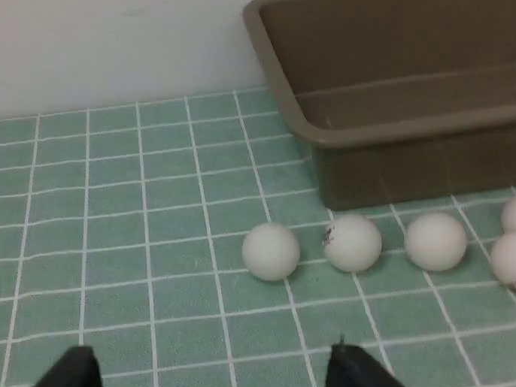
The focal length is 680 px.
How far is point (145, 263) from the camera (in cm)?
49.0
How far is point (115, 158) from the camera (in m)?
0.591
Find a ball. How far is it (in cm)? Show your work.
Pixel: (350, 239)
Edges: (323, 243), (381, 243)
Apparent size = 381 - 323 = 58 px
Physical size ≈ 3.8 cm
Distance = focal length × physical size / apparent size = 680 × 3.8 / 58 = 44.6 cm
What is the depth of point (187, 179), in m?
0.560
